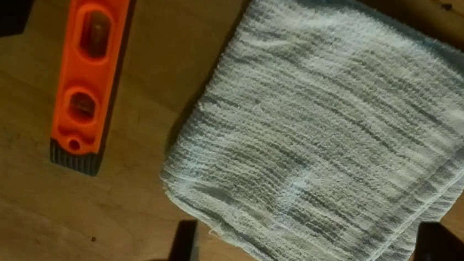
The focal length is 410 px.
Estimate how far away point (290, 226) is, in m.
0.336
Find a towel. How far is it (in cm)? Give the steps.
Position in the image: (349, 121)
Edge pixels: (212, 76), (448, 208)
Size in the image = sqrt((448 - 212)**2 + (208 - 76)**2) = 270 px
True size ~ 20.4 cm
Depth = focal length * true size / size in the image = 410 * 20.4 / 270 = 31.0 cm
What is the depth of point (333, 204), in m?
0.324
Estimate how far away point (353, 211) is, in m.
0.324
